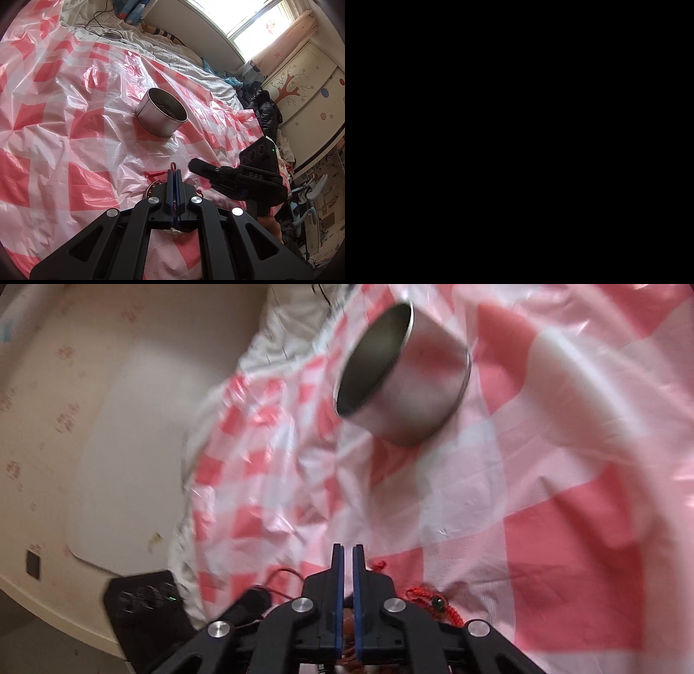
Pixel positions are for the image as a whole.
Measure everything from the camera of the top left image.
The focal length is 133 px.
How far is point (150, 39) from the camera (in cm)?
64.6
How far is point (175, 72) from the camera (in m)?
0.48
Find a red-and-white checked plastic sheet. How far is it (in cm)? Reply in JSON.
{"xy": [64, 111], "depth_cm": 14.5}
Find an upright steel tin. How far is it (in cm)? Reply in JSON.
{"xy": [161, 115], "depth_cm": 22.3}
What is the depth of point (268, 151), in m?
0.17
